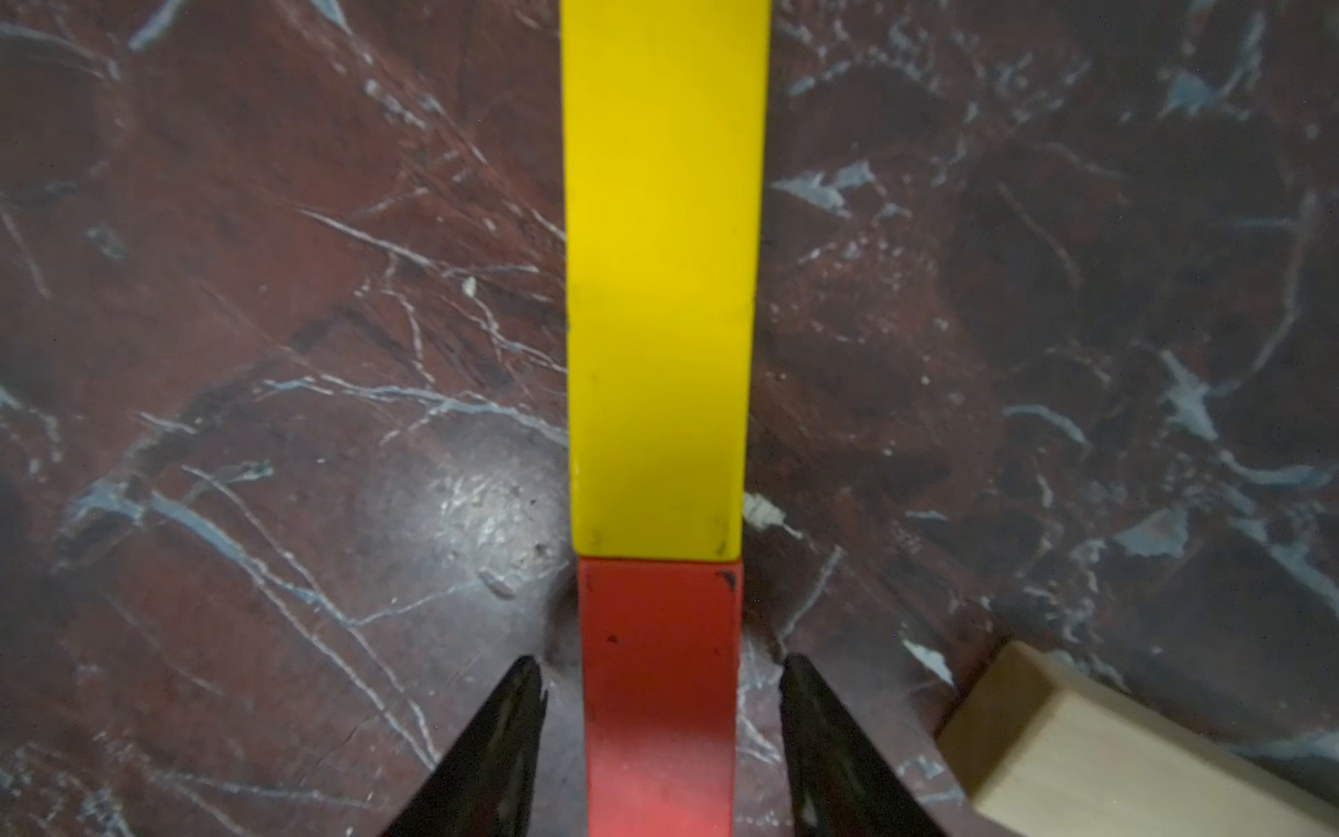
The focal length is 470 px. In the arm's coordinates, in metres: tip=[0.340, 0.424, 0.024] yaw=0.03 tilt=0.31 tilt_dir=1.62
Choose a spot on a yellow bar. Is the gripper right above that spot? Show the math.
Yellow bar: at (660, 291)
Spot straight below the gripper: (661, 678)
Offset right in the image ≈ 0.000 m
Offset up in the image ≈ 0.070 m
Image right, in the arm's axes = (cos(yaw), sin(yaw)) = (cos(0.03), sin(0.03)) = (1.000, 0.030)
Image up, in the arm's axes = (-sin(yaw), cos(yaw)) = (-0.030, 1.000)
Move = offset right × image right + offset up × image up = 0.000 × (1.000, 0.030) + 0.070 × (-0.030, 1.000) = (-0.002, 0.070) m
Goal = tip + move = (0.340, 0.424) + (-0.002, 0.070) = (0.338, 0.494) m
Length of the move = √((-0.002)² + 0.070²) = 0.070 m
Lined up (within 0.02 m)? 0.070 ≥ 0.02, so no
